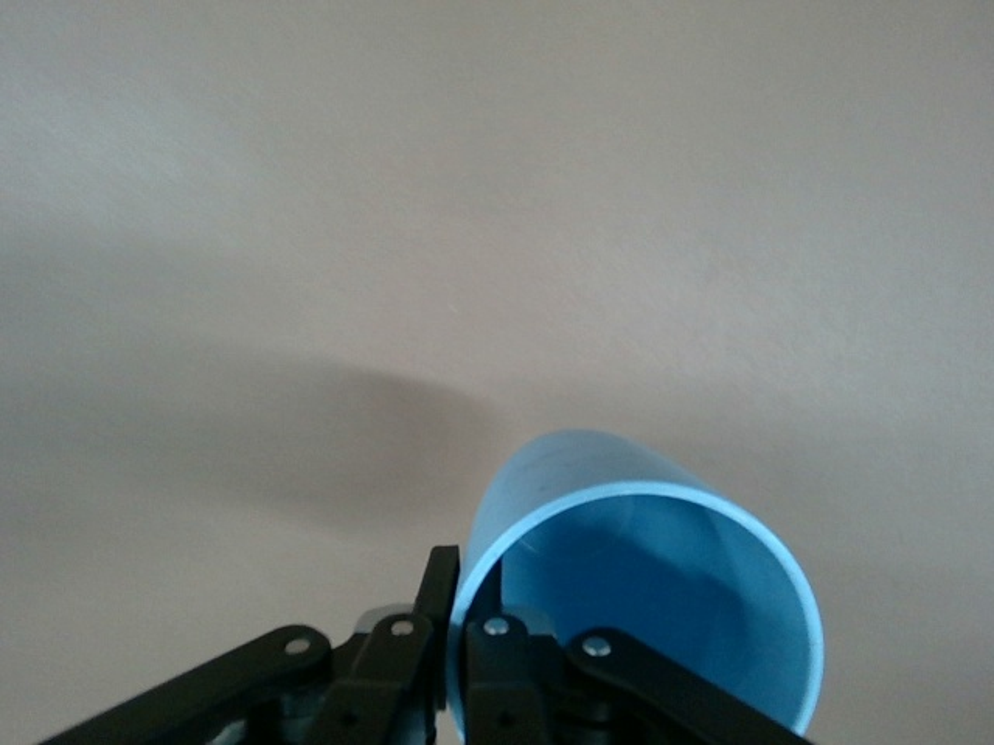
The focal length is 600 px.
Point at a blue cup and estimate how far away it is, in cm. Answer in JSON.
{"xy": [609, 536], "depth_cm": 23.0}
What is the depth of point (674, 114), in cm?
28.3
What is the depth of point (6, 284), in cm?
26.4
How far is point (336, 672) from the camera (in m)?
0.113
